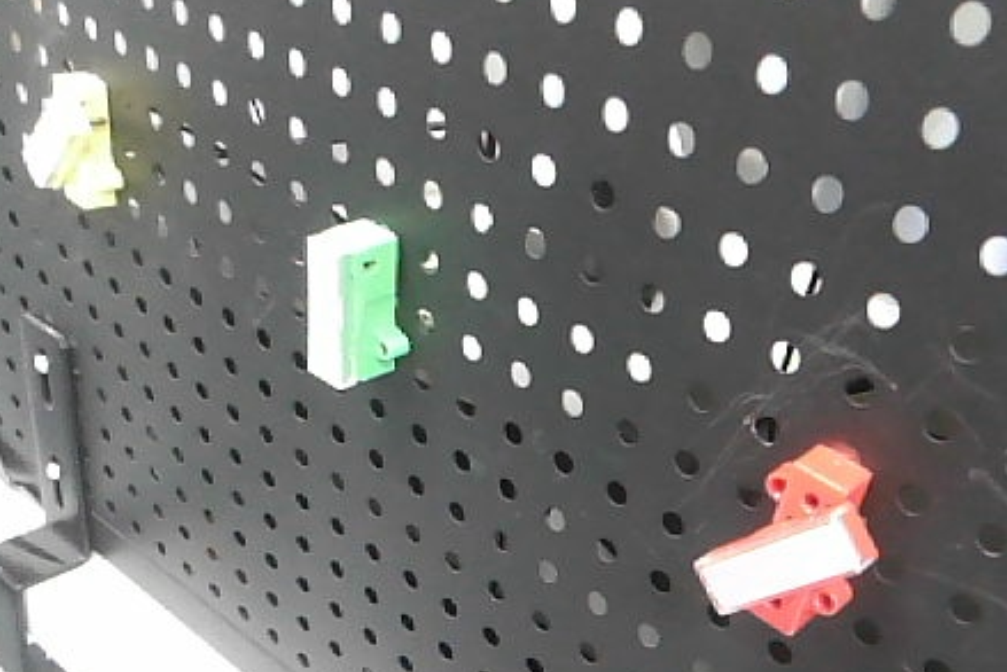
Can the hand, opened 10 millimetres, get around the pale switch at <79, 145>? nope
Now find how far the pale switch at <79, 145> is from the red switch at <794, 551>. [mm] It comes to 246 millimetres.
quick check: the red switch at <794, 551> or the pale switch at <79, 145> closer to cam? The red switch is in front.
